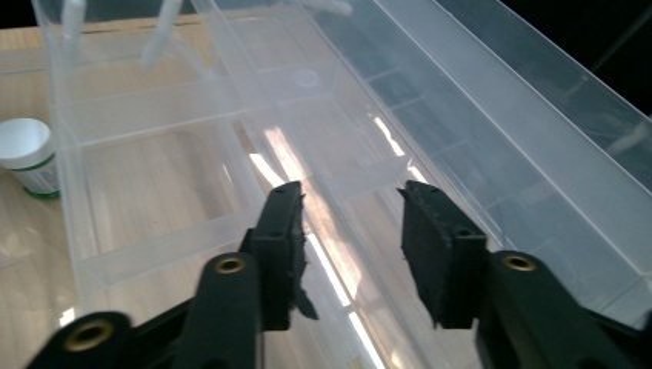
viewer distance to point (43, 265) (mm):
249
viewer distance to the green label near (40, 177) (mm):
257
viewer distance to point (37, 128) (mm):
248
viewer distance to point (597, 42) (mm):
1522
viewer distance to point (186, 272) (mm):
263
